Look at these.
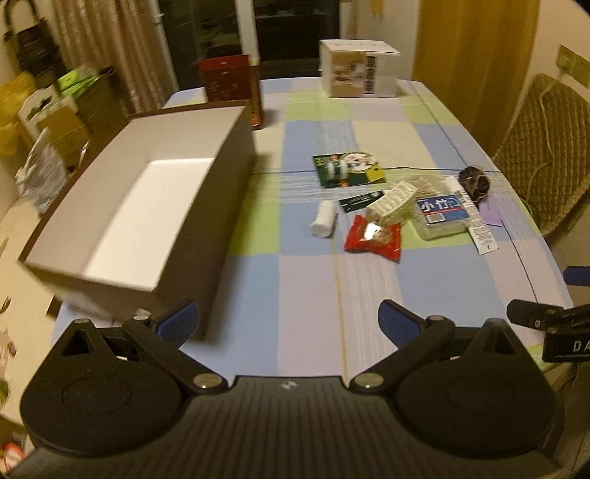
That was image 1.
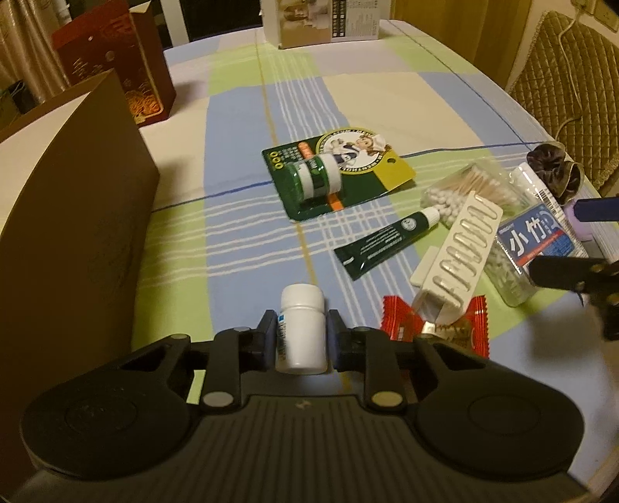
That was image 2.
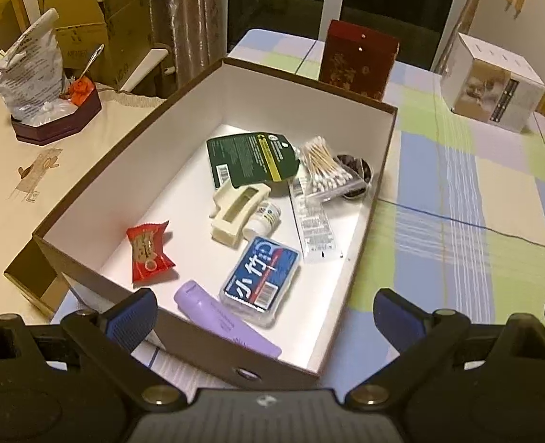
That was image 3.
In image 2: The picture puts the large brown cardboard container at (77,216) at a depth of 12.2 cm.
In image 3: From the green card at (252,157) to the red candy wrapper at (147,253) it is 18.1 cm.
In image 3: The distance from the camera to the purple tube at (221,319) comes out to 31.7 cm.
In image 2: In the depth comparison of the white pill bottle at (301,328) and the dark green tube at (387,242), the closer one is the white pill bottle.
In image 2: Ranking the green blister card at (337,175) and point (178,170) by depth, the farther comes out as point (178,170).
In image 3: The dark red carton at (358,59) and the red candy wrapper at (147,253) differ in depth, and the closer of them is the red candy wrapper.
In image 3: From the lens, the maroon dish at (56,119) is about 86.2 cm away.
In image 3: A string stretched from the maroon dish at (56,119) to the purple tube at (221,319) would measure 87.9 cm.
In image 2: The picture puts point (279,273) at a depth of 19.0 cm.
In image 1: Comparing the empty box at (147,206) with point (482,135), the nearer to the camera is the empty box at (147,206).
